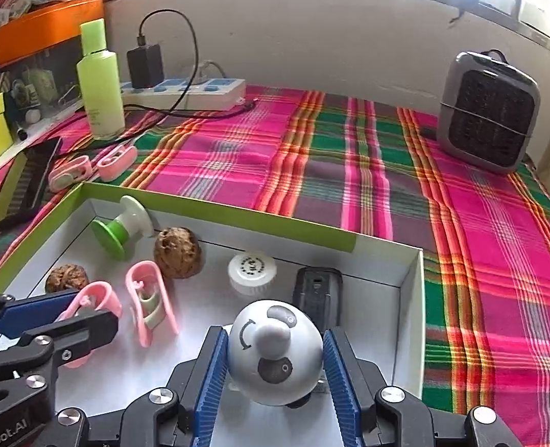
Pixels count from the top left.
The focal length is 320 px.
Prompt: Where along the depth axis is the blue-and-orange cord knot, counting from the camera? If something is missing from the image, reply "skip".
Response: skip

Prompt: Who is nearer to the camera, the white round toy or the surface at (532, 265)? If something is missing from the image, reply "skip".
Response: the white round toy

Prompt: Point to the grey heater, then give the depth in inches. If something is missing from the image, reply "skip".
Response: (487, 111), 10.9 inches

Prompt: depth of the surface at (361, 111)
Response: 16.4 inches

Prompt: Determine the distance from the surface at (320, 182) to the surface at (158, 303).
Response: 6.7 inches

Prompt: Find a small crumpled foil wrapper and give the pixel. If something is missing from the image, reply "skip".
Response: skip

